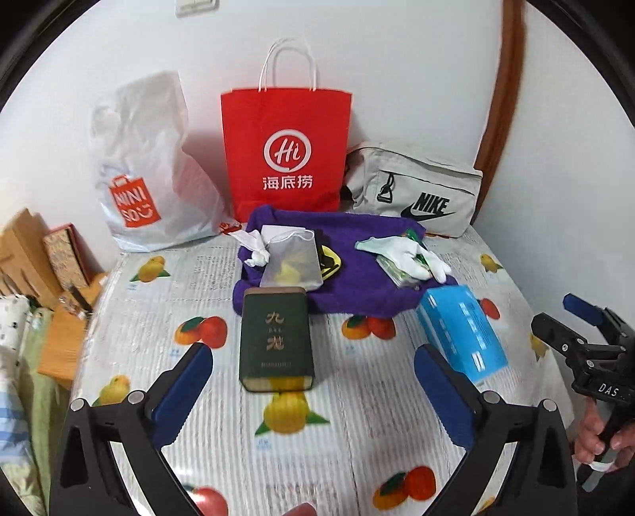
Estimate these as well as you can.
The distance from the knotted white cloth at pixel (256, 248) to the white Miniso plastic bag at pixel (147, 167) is 23 cm.
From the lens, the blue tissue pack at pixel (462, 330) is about 28 cm away.
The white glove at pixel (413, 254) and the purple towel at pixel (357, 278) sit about 10 cm from each other.
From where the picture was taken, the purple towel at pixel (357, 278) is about 41 cm away.
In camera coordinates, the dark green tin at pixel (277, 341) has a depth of 26 cm.
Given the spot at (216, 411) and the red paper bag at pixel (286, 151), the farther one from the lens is the red paper bag at pixel (286, 151).
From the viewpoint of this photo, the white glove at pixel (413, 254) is 38 cm away.
